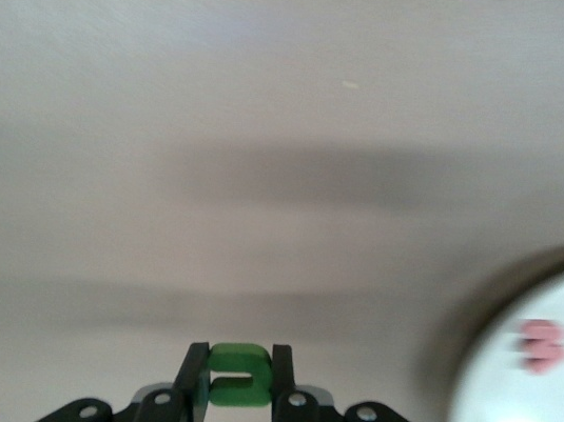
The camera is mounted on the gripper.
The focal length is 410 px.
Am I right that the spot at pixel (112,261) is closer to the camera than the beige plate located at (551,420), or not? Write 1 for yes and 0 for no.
1
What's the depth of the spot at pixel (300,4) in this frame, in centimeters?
18.8 cm or so.
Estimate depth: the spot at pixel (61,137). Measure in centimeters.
I'd estimate 19.6 cm.
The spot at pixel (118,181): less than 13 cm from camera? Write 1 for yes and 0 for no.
0
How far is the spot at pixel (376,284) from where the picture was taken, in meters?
It's roughly 0.232 m from the lens.
